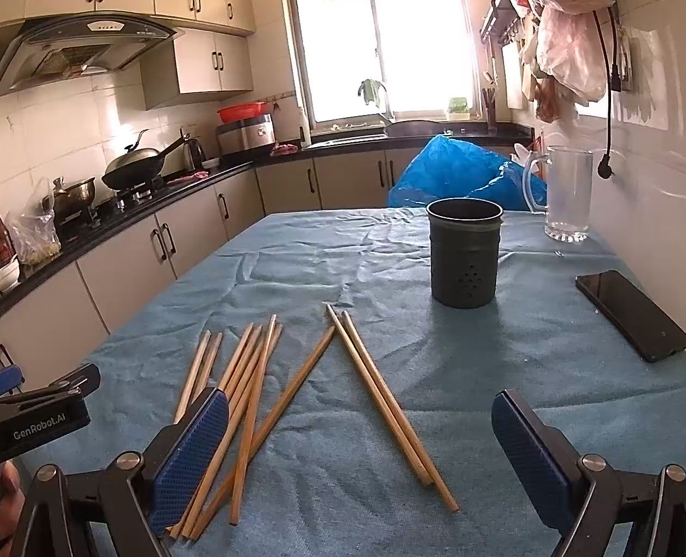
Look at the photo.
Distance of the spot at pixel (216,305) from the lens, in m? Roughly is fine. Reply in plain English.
Approximately 0.4 m.
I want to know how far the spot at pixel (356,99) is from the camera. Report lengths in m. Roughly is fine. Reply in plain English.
2.0 m, roughly.
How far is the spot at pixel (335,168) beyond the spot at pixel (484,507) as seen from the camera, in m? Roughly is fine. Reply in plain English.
The spot at pixel (335,168) sits 1.5 m further back.
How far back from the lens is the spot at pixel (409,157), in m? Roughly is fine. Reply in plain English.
Depth: 1.5 m.
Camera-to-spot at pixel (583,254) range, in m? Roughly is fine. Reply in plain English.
0.4 m or so.
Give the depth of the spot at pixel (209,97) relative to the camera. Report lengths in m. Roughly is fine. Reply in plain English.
1.9 m from the camera.
